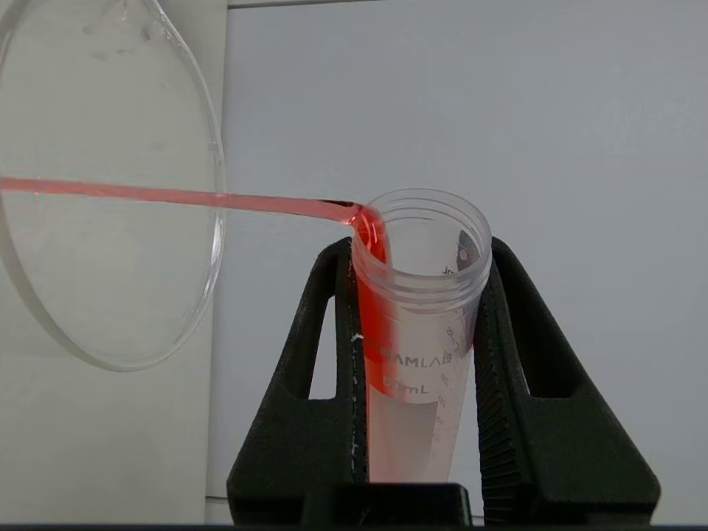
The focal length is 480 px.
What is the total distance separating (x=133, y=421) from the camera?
0.899ft

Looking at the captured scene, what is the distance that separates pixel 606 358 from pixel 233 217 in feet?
0.988

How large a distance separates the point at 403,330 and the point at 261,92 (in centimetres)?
33.6

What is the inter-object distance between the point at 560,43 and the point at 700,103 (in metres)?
0.110

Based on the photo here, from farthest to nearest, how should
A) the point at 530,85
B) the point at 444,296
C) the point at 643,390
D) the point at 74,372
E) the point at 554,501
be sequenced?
the point at 530,85 → the point at 643,390 → the point at 74,372 → the point at 444,296 → the point at 554,501

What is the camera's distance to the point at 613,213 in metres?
0.340

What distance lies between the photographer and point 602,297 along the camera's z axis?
33.7 cm

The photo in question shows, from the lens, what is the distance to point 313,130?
1.261ft

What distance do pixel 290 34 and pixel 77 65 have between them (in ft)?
0.669

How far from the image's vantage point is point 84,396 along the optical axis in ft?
0.772

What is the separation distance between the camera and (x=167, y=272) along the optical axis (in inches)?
12.21

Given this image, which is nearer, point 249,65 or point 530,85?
point 530,85

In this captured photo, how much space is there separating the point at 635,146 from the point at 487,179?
0.109 metres

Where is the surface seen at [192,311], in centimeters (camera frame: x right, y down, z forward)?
(-11.3, 3.3, 34.3)

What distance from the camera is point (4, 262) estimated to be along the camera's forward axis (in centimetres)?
19.0

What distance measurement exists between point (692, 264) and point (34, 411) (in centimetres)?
39.9

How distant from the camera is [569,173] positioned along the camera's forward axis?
0.348 metres

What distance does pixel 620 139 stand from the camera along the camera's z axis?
344 mm

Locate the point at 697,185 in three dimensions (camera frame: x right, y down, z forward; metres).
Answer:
(0.246, -0.057, 0.332)

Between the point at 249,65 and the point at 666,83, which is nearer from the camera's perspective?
the point at 666,83

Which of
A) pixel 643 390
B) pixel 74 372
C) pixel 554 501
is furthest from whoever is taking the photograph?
pixel 643 390

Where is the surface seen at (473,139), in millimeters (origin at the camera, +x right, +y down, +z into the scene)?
(91, -95, 362)
